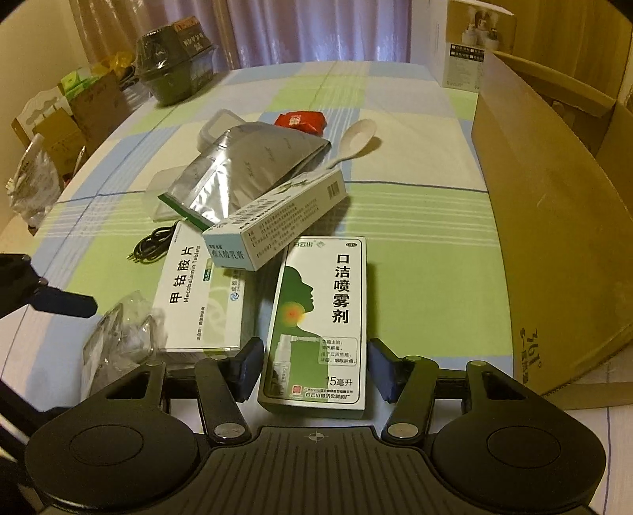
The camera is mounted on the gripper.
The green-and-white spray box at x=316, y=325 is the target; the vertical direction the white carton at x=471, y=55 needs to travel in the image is down.
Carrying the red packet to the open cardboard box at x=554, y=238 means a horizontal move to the right in the frame.
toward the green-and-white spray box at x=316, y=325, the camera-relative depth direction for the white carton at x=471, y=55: closer
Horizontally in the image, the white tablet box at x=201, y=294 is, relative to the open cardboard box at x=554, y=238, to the left.
